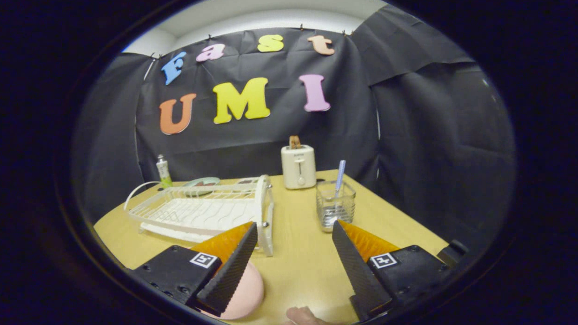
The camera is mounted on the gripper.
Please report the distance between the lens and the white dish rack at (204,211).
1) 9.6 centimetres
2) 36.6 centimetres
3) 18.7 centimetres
2
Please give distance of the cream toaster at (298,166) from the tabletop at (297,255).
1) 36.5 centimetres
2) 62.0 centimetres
1
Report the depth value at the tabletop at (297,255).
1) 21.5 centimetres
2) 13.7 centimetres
1
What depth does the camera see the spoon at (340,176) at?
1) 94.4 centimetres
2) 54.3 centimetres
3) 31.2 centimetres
3
